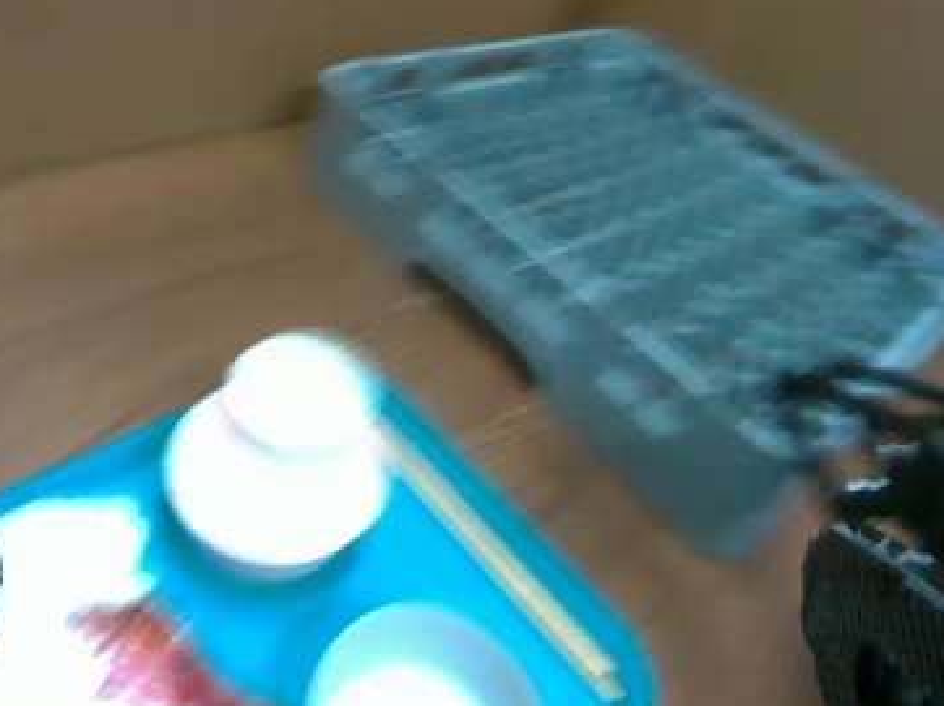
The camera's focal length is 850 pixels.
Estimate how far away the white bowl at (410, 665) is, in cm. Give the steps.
Actual size ≈ 9.8 cm
Edges: (322, 660), (512, 660)
Apparent size = 512 - 322 = 190 px
Distance = focal length × actual size / apparent size = 850 × 9.8 / 190 = 43.8 cm
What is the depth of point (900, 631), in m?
0.078
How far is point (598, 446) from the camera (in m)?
0.614
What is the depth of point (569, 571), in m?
0.536
